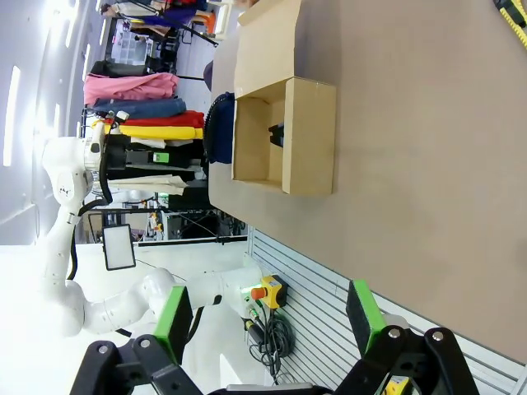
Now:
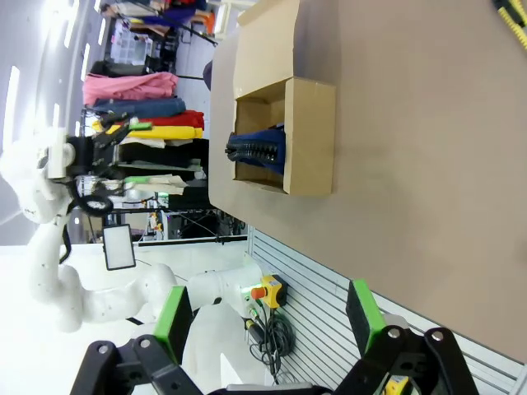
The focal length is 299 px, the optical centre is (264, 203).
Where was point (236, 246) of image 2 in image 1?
[236, 246]
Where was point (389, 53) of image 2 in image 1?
[389, 53]
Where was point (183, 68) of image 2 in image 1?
[183, 69]
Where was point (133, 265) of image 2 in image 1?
[133, 265]
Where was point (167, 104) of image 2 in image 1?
[168, 104]
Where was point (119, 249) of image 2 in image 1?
[119, 249]
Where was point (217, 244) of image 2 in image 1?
[217, 245]
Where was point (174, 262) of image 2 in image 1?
[174, 263]
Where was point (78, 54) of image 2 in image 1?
[79, 54]
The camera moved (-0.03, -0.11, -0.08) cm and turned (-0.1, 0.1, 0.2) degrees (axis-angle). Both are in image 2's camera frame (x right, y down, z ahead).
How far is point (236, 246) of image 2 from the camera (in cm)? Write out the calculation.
Match in image 1: (236, 246)
Lens distortion: small
Without the rotation = (236, 246) rotated by (0.1, -0.1, -0.2) degrees = (236, 246)
Parallax in x = 236 - 236 = 0 px, too small to triangulate
Depth by eye: about 134.1 cm
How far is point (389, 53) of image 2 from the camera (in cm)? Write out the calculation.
Match in image 1: (389, 53)
Lens distortion: too large to triangulate
Depth by eye: about 35.1 cm
